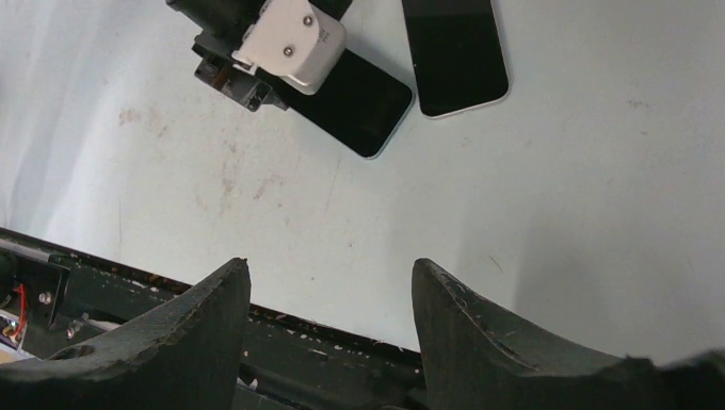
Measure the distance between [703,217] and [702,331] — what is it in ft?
0.238

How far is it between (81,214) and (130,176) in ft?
0.279

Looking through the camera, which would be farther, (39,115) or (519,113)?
(39,115)

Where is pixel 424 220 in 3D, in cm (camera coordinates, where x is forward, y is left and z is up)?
(37.3, -4.9, -1.3)

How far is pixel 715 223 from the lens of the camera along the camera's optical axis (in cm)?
30.7

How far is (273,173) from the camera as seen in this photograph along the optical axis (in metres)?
0.430

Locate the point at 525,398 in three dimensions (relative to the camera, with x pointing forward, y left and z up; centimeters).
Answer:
(6.2, -2.1, -2.6)

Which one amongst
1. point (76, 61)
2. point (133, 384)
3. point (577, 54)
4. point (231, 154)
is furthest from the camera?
point (76, 61)

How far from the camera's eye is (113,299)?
0.475m

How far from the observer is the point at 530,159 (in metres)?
0.352

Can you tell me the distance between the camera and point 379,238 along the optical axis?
38.4 centimetres

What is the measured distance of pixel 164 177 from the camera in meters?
0.478

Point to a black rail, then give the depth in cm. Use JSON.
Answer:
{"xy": [323, 366], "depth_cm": 37.9}

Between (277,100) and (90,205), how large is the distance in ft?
0.944

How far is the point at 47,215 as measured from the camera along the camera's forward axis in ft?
1.766

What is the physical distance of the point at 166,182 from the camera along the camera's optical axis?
0.476 meters

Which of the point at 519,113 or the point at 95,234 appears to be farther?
the point at 95,234

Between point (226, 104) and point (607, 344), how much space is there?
39.0 cm
